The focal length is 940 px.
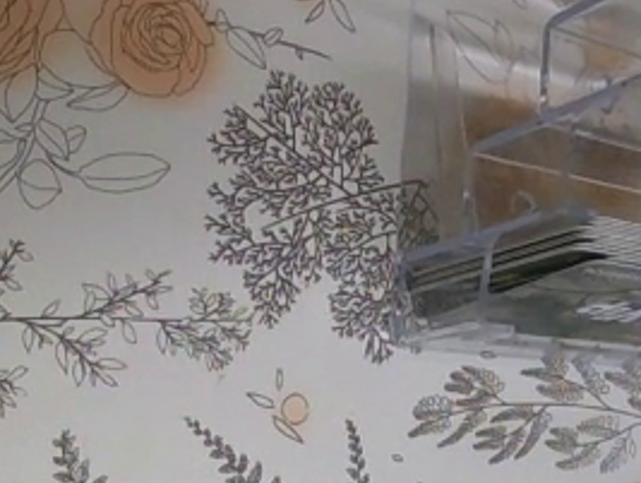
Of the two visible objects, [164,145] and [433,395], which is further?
[433,395]

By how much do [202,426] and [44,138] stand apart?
7.1cm

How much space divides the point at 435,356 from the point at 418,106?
64 mm

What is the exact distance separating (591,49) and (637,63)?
20 mm

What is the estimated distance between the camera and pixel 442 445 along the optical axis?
24.3cm

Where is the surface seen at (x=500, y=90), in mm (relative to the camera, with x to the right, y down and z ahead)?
(48, -41, 259)

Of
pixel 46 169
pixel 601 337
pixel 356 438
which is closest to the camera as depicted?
pixel 46 169

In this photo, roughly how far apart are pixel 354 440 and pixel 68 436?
2.85 inches

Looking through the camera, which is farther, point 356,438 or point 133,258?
point 356,438

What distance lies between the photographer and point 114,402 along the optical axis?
0.194 metres

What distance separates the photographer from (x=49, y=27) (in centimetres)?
19.0

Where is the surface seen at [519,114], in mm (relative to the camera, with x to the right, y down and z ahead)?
(54, -35, 263)

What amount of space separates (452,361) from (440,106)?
0.066m

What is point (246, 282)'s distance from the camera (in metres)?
0.213

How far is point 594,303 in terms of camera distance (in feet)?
0.727

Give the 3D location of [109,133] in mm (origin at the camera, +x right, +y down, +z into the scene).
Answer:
(-45, -23, 196)

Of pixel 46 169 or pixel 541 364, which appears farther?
pixel 541 364

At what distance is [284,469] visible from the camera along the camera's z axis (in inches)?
8.53

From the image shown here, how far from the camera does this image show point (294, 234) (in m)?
0.220

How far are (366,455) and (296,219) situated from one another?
6.1cm

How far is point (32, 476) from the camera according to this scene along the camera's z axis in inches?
7.23

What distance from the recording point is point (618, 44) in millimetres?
285

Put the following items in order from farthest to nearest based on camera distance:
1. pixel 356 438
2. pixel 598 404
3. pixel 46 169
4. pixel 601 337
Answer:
pixel 598 404 > pixel 601 337 > pixel 356 438 > pixel 46 169
